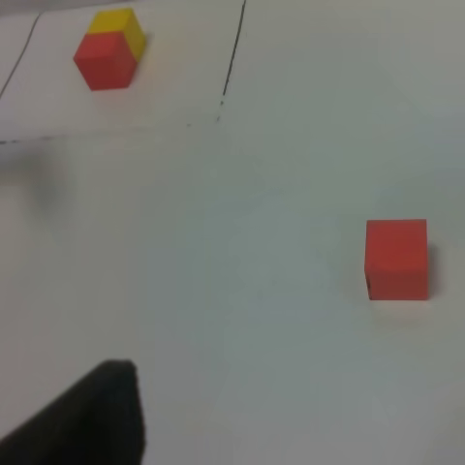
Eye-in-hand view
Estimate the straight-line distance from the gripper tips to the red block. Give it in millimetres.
approx. 261 millimetres
